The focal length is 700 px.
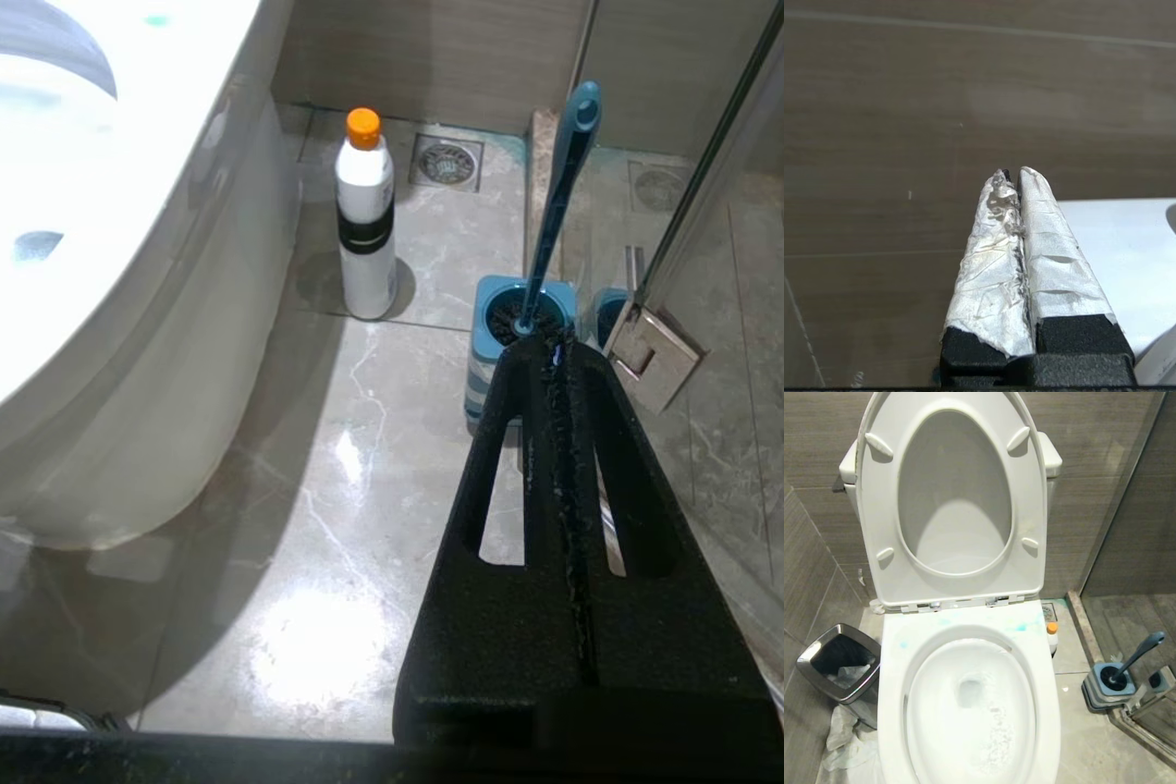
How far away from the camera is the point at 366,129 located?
0.688m

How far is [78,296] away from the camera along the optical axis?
42.2 cm

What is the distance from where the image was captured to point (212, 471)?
77.6 centimetres

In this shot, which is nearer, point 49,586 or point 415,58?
point 49,586

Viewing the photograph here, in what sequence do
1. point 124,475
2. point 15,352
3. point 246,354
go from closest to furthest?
point 15,352 < point 124,475 < point 246,354

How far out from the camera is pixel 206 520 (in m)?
0.756

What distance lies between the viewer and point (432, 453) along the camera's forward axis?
81.1 centimetres

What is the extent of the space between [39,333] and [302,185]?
0.622m

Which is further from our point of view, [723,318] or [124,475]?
[124,475]

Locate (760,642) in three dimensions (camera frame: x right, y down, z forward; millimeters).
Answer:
(361, 247, 640)

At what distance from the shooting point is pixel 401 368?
33.85 inches

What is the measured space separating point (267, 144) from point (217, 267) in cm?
16.6

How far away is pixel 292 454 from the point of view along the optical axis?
2.606 feet

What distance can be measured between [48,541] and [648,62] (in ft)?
2.889

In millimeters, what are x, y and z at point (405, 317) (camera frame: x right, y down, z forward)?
(19, -95, 894)

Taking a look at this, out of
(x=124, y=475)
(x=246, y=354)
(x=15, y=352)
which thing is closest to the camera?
(x=15, y=352)

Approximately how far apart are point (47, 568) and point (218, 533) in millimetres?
164

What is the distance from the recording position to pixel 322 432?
2.647 ft

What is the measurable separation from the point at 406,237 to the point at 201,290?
336 millimetres

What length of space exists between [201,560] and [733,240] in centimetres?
58.2

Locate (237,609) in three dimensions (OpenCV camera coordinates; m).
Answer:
(-0.151, 0.216, 0.715)

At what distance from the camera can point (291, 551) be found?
74.5cm

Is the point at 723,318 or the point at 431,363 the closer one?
the point at 723,318
